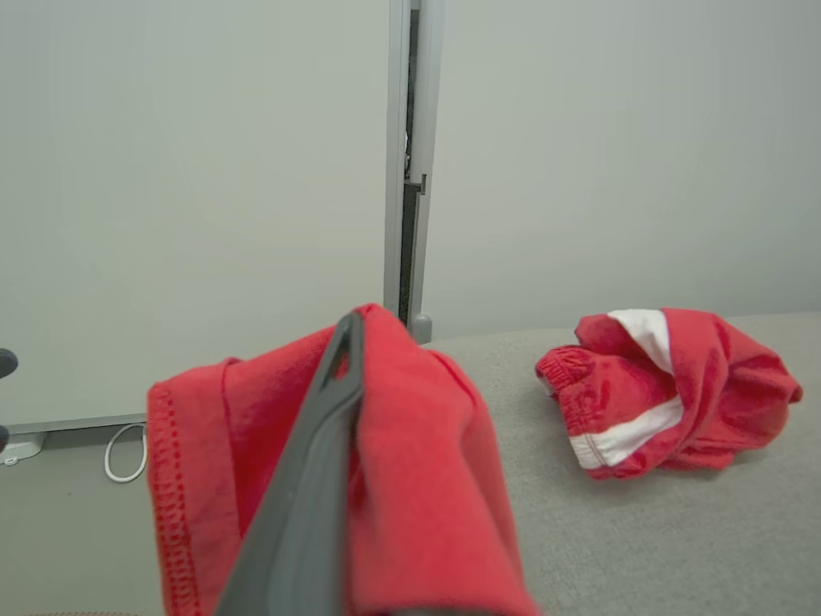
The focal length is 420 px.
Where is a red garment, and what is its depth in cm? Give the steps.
Position in the image: (674, 390)
Edge pixels: (557, 400), (793, 378)
Size in pixels = sqrt((793 - 557)^2 + (400 - 378)^2) = 237 px
Actual size ≈ 15.5 cm
Depth = focal length * actual size / size in pixels = 420 * 15.5 / 237 = 27.5 cm
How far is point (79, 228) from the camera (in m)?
0.632
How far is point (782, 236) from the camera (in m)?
0.856
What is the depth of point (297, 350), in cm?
9.9
